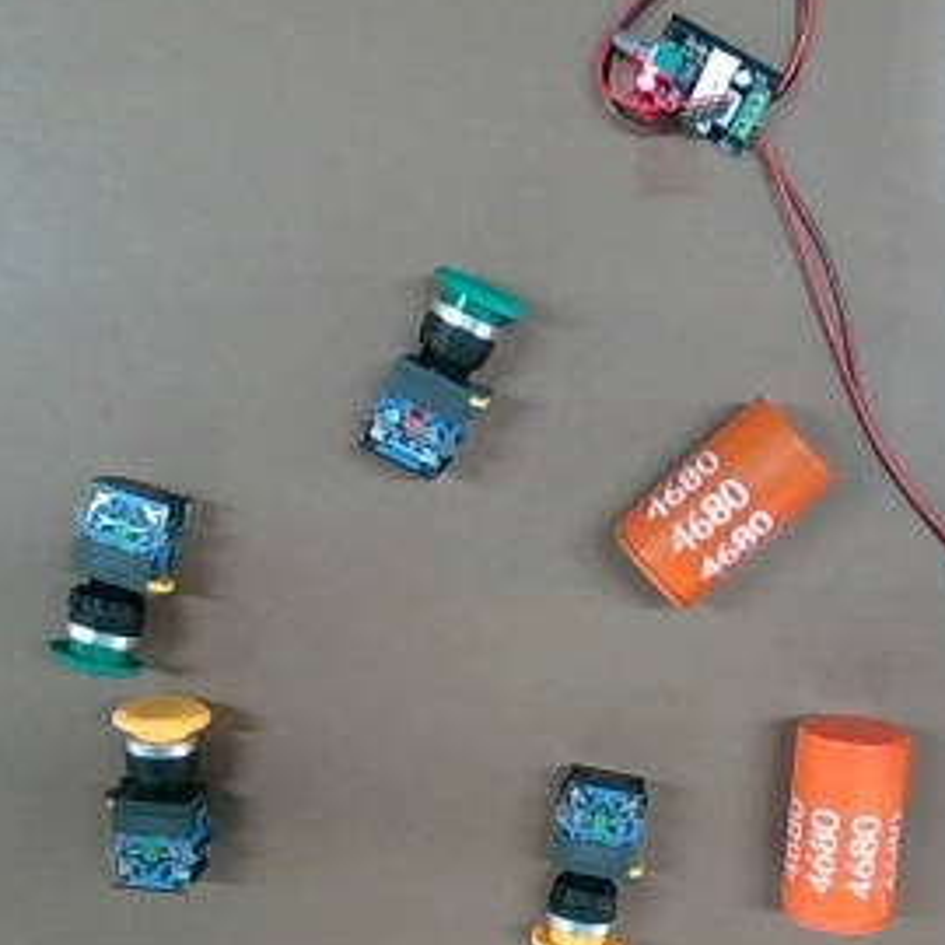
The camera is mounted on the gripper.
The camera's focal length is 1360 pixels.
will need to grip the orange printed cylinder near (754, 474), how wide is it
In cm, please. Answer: 4.5cm
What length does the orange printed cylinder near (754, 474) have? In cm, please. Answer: 7.7cm
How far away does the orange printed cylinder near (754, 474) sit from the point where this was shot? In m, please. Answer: 0.518m
